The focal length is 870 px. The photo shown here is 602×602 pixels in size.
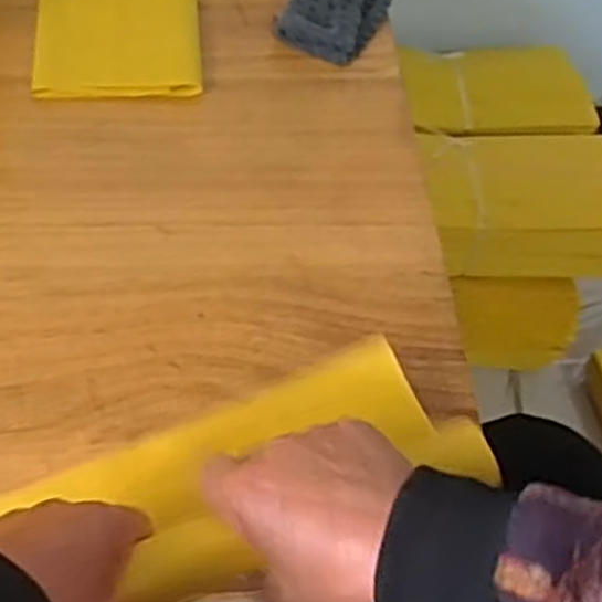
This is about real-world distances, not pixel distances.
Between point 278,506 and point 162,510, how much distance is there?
3.96 inches

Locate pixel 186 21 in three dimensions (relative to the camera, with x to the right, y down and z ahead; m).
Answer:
(-0.089, -0.217, 0.659)

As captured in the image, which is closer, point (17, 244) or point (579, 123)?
point (17, 244)

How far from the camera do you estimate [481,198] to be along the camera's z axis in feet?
2.849

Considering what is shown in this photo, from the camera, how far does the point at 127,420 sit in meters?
0.486

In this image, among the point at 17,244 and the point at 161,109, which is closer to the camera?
the point at 17,244

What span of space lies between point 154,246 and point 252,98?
14.8 centimetres

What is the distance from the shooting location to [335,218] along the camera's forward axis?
58.0cm

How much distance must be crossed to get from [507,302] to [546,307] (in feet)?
0.161

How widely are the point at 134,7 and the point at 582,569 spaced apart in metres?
0.520

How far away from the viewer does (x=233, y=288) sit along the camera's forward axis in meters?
0.542

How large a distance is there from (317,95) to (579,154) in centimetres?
37.4

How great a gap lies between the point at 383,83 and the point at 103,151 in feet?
0.711

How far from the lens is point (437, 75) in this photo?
96.5 centimetres

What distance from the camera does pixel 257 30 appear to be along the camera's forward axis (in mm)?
671

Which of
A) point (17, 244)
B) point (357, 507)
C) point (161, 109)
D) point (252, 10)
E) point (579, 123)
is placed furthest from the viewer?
point (579, 123)

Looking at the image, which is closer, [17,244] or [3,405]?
[3,405]

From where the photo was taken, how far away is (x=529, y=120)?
95.9cm

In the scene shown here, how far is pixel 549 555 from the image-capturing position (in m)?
0.318

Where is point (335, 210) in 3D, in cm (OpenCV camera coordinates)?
(2.2, -6.2, 58.4)

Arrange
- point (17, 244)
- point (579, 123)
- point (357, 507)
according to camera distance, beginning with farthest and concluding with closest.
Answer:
point (579, 123), point (17, 244), point (357, 507)

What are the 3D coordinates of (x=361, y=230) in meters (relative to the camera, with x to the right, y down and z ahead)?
(0.039, -0.048, 0.578)

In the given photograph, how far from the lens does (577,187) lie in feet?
2.872
